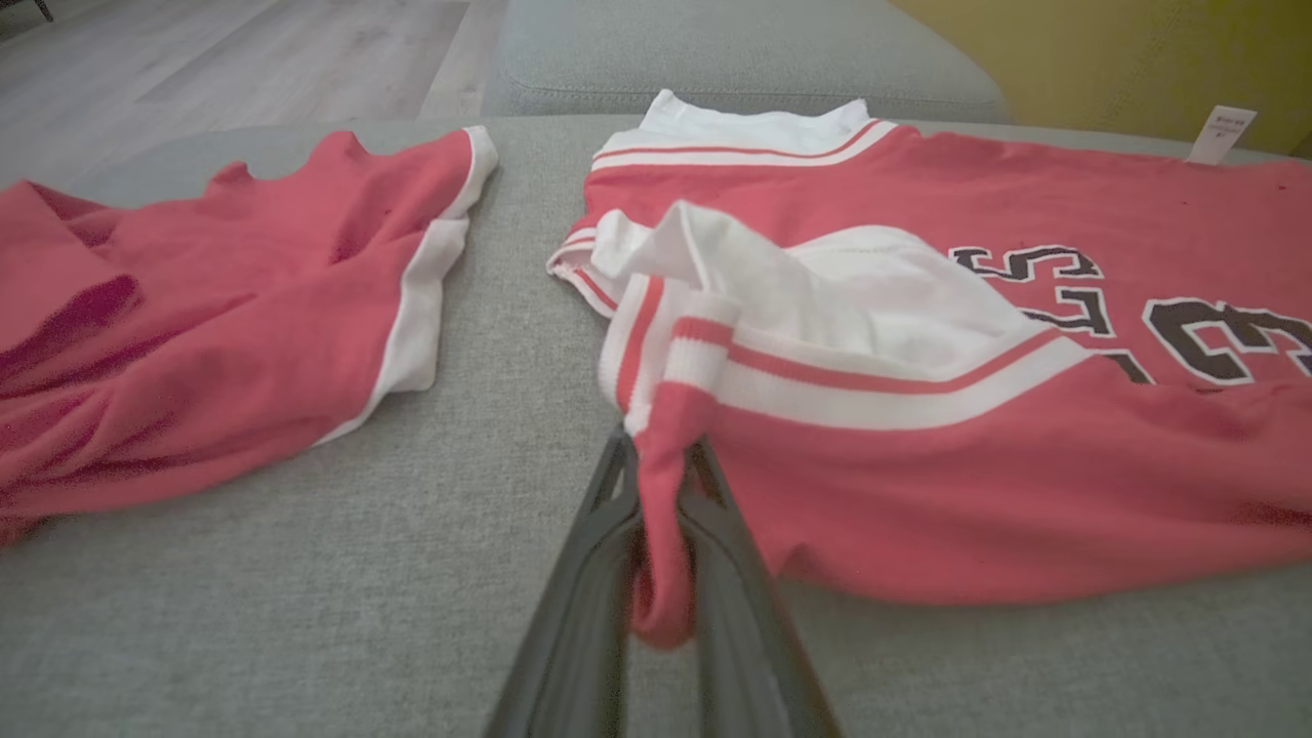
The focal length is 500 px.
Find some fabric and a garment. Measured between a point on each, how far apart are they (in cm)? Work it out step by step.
Fabric: pixel (749, 54), depth ≈ 47.3 cm
Garment: pixel (220, 319), depth ≈ 12.3 cm
Offset across the image ≈ 36.4 cm
Depth offset = 47.3 - 12.3 = 35.0 cm
Total distance = sqrt(offset across the image^2 + depth offset^2) = sqrt(36.4^2 + 35.0^2) = 50.5 cm
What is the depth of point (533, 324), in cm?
17.1
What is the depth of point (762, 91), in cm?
46.2
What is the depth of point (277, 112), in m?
1.121
